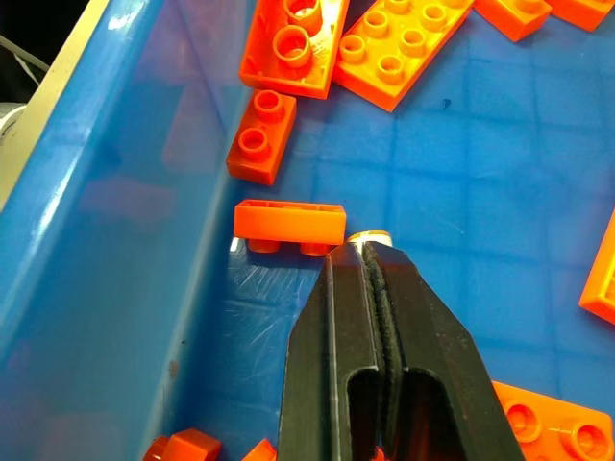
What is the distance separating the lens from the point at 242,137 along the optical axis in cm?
13.0

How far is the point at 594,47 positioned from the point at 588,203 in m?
0.077

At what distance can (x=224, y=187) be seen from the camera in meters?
0.134

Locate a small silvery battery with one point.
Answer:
(367, 237)

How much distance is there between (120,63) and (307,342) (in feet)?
0.219

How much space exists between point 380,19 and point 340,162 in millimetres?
62

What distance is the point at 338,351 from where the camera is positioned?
6.0 cm

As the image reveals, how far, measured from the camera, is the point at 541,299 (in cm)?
12.2

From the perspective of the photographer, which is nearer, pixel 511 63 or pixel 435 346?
pixel 435 346

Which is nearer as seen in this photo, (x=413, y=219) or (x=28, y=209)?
(x=28, y=209)

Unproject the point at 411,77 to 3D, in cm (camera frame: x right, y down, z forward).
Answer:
(4.0, -5.8, 14.3)

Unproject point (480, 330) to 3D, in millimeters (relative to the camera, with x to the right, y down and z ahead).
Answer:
(55, 32, 119)

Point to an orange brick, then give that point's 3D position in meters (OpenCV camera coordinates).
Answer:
(289, 224), at (-0.005, -0.002, 0.120)

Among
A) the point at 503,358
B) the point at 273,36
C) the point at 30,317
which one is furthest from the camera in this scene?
the point at 273,36

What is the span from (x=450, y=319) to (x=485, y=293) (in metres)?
0.067

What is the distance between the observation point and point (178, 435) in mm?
101

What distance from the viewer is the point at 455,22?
0.502ft

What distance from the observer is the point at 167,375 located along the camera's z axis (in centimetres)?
11.1

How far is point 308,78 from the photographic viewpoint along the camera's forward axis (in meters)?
0.139
